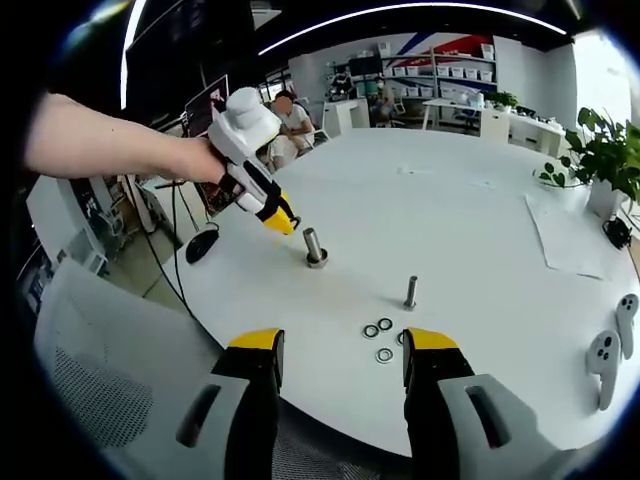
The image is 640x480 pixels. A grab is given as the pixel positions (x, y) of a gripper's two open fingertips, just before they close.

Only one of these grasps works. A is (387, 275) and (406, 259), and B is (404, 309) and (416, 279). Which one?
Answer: B

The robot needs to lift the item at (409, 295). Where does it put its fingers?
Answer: [[390, 297], [432, 290]]

